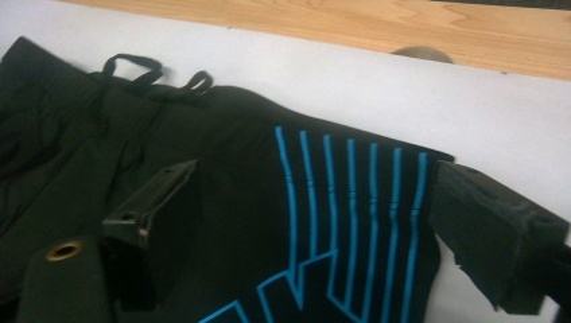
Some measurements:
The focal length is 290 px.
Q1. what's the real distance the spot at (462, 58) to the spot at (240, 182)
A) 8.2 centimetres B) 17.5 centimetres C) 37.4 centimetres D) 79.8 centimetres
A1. B

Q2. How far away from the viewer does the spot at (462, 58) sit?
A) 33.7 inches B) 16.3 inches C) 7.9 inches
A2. C

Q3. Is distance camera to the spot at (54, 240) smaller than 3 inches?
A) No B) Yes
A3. A

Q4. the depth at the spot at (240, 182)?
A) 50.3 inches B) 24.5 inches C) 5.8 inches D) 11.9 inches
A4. C

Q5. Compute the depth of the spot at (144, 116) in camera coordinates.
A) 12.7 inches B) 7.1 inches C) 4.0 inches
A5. B

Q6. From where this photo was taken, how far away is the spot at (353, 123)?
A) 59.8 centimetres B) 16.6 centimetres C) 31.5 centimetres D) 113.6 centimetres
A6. B

